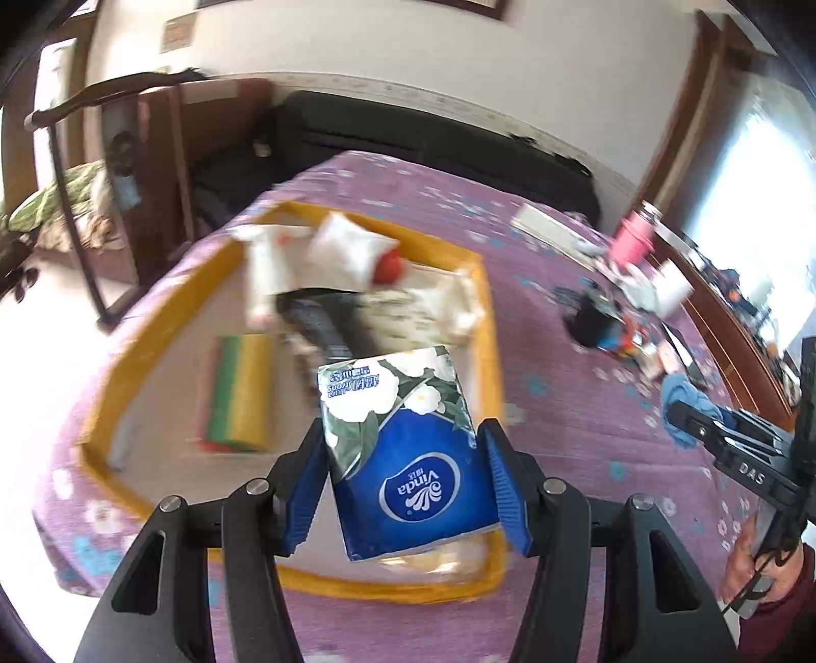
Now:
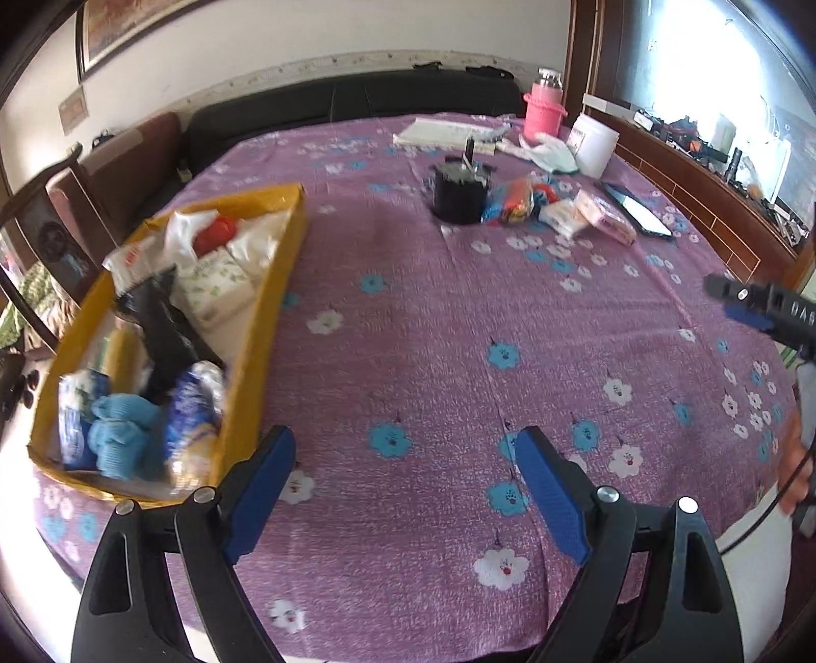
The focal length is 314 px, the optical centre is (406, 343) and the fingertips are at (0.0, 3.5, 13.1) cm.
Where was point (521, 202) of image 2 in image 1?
[632, 344]
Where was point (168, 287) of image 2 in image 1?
[351, 315]
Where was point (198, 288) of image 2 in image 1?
[394, 333]
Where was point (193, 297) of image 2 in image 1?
[386, 341]
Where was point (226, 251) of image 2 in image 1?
[406, 295]
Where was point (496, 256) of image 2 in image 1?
[610, 385]
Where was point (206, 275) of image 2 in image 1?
[395, 319]
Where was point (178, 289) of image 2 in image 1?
[355, 321]
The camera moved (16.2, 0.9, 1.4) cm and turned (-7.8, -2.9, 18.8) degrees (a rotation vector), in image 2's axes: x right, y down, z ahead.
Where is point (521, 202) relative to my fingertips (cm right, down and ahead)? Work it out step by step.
Match in image 1: (632, 344)
Lens distortion: too large to triangulate
Depth ≈ 28.5 cm
Right of the camera ≈ 11.8 cm
Down from the camera ≈ -14.5 cm
From the fingertips = (right, down, depth) − fingertips = (11.8, -14.5, 28.5) − (0.0, 3.5, 13.1) = (11.8, -18.0, 15.4) cm
If I closed now, would that point be between the fingertips? no
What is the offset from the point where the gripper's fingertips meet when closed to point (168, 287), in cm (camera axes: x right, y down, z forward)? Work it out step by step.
Match in image 1: (351, 315)
Lens distortion: too large to triangulate
Depth ≈ 20.2 cm
Right of the camera ≈ -19.8 cm
Down from the camera ≈ -4.6 cm
From the fingertips = (right, down, depth) − fingertips = (-19.8, -4.6, 20.2) − (0.0, 3.5, 13.1) = (-19.8, -8.1, 7.1) cm
If I closed now, would that point be between the fingertips? no
